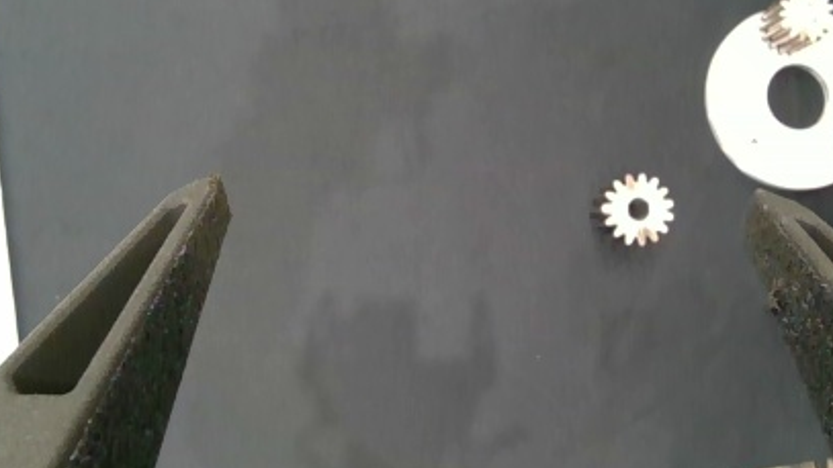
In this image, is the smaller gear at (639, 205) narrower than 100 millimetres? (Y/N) Y.
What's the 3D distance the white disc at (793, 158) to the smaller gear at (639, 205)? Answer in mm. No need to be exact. Approx. 136 millimetres.
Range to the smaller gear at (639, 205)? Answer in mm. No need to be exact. Approx. 467 millimetres.
